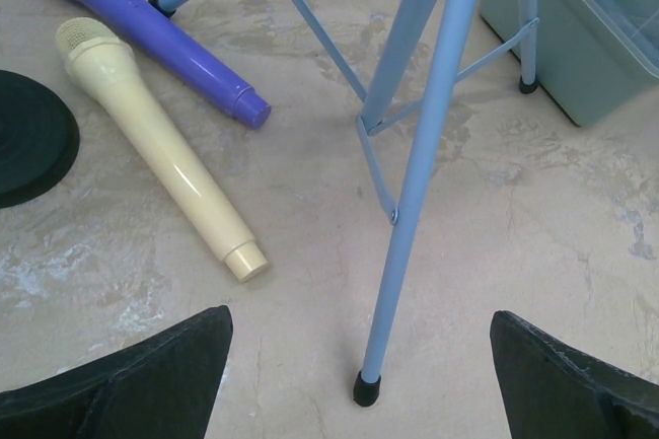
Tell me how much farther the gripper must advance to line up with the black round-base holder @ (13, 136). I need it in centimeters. 18 cm
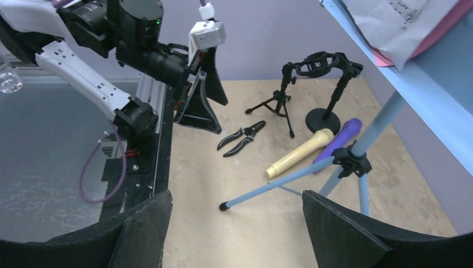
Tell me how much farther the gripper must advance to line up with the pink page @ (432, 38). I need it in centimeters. 11 cm
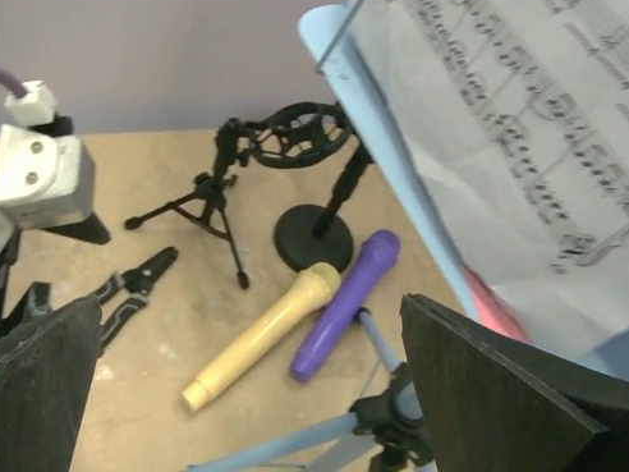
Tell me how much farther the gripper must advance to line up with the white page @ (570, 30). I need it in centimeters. 7 cm
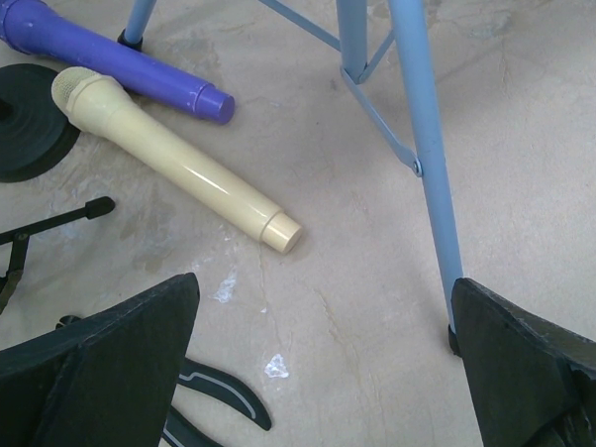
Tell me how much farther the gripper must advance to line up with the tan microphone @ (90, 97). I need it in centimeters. 21 cm
